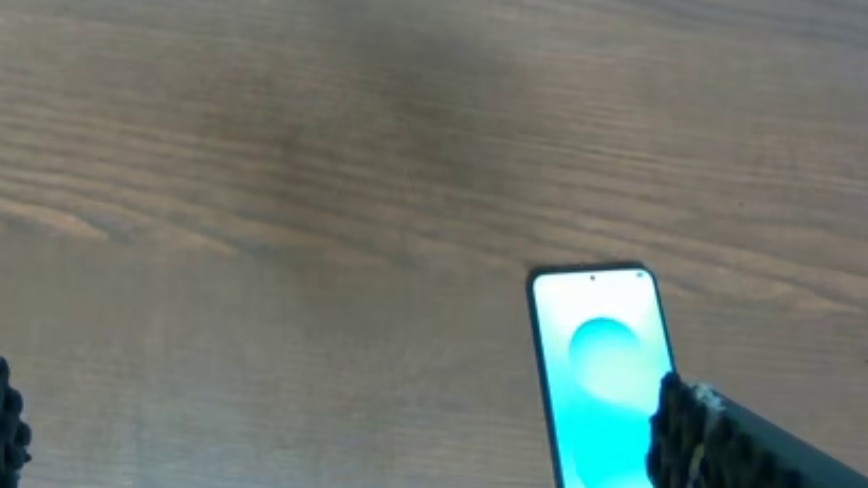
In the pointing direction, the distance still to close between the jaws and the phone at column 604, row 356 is 23.1 cm.
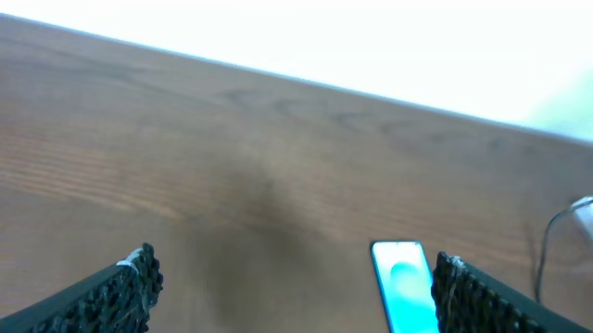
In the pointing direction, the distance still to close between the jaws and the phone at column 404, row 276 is 21.1 cm.
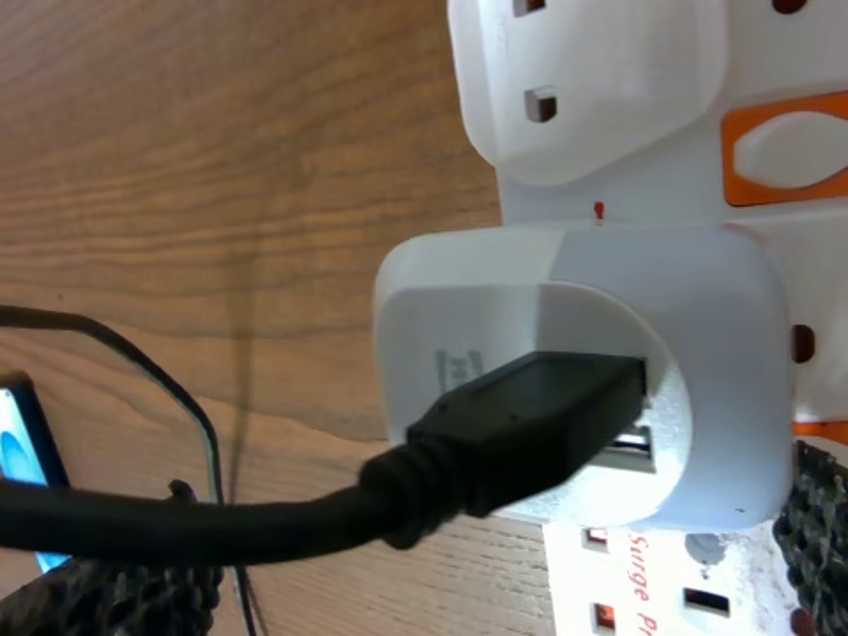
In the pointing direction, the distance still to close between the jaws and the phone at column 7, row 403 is 20.2 cm.
